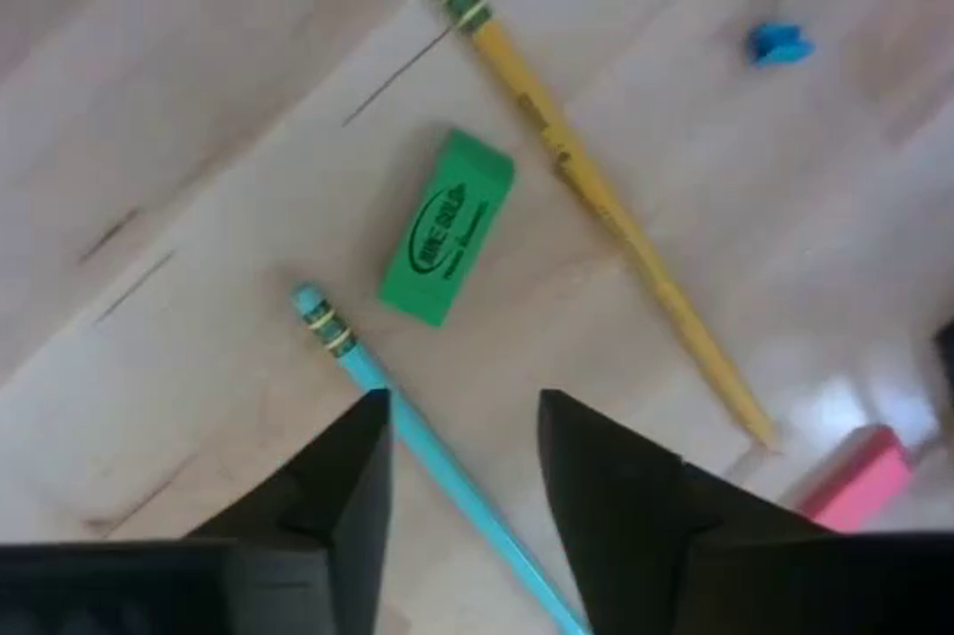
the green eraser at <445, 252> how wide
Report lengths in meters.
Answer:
0.020 m
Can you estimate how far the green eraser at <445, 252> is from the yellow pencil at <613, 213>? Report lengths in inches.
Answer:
2.0 in
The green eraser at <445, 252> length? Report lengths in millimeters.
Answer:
49 mm
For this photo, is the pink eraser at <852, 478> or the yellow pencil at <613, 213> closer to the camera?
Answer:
The yellow pencil
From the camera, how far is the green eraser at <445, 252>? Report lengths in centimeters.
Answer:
15.3 cm
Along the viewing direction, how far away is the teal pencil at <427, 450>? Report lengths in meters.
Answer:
0.165 m
